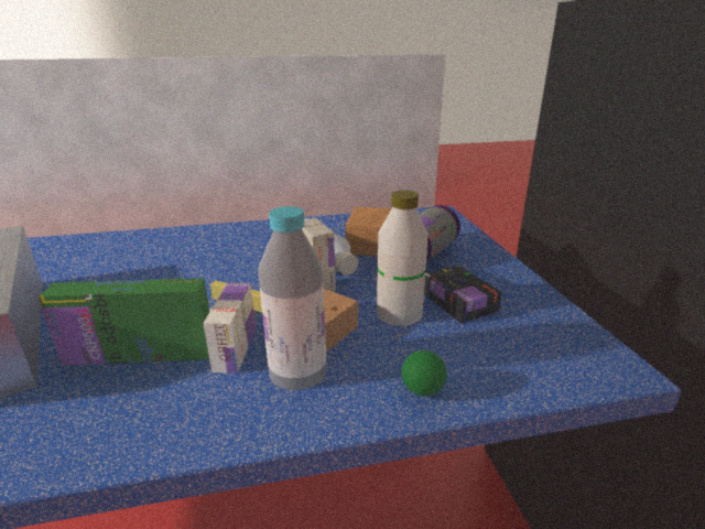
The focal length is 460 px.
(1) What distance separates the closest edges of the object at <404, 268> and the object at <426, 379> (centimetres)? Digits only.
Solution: 9.2
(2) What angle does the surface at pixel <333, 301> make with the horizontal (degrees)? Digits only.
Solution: 1
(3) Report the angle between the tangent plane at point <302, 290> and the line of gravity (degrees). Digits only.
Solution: 0
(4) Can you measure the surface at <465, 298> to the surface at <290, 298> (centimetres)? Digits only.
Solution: 23.9
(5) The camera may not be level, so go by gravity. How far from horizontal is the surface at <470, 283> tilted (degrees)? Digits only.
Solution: 0
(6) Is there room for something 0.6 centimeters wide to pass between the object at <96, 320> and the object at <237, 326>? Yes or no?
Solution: Yes
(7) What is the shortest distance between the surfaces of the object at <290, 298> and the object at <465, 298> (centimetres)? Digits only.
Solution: 17.6
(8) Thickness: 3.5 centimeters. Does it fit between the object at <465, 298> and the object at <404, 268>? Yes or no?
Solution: No
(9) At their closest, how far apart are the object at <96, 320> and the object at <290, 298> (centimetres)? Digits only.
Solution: 6.9
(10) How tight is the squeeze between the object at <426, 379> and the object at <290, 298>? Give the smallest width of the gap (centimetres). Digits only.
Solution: 7.8
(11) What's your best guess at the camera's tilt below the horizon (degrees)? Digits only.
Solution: 26
